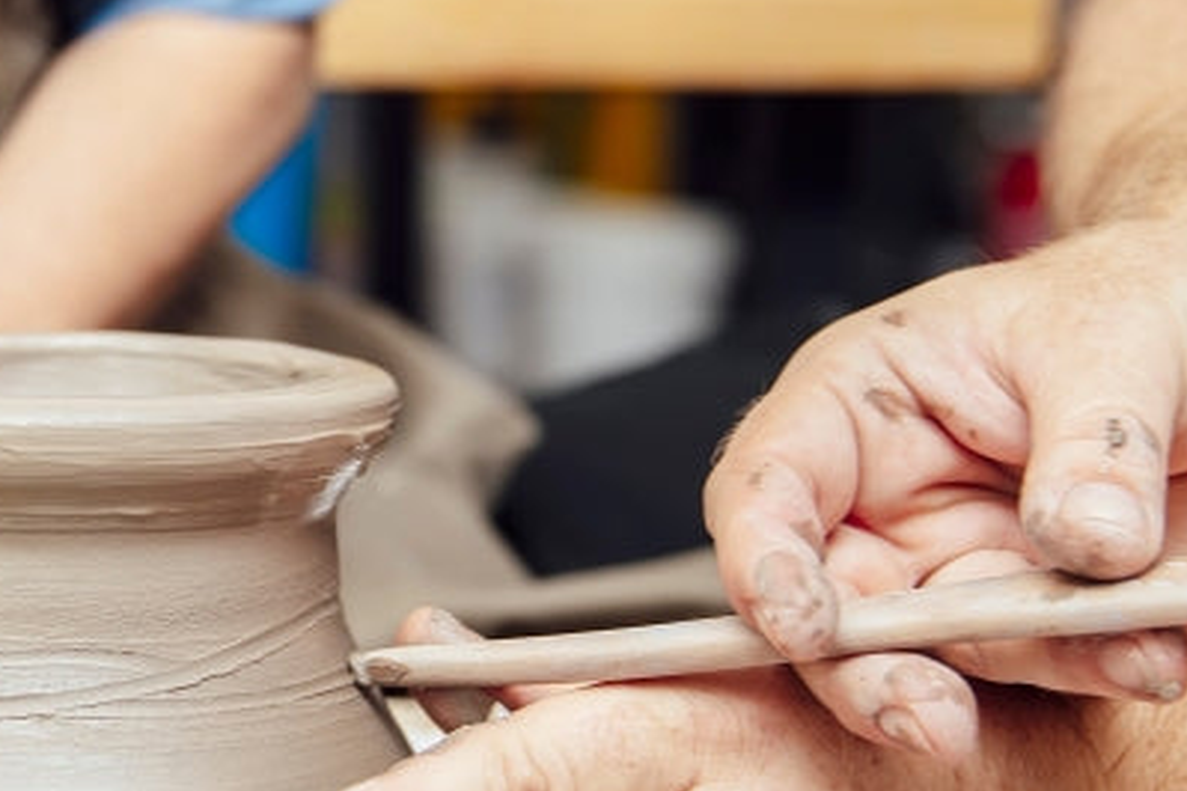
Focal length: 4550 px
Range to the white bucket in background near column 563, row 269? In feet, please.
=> 9.2 feet
